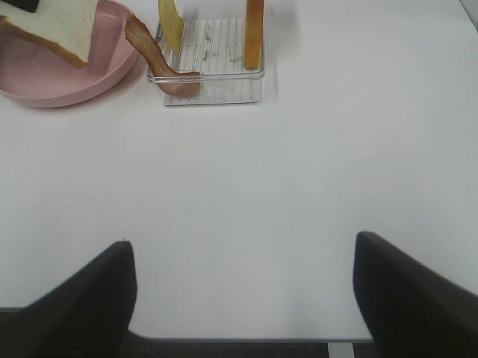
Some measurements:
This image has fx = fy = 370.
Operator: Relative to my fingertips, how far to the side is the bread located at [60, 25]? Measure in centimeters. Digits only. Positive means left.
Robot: 19.4
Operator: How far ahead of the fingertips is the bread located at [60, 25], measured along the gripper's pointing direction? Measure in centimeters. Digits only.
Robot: 35.8
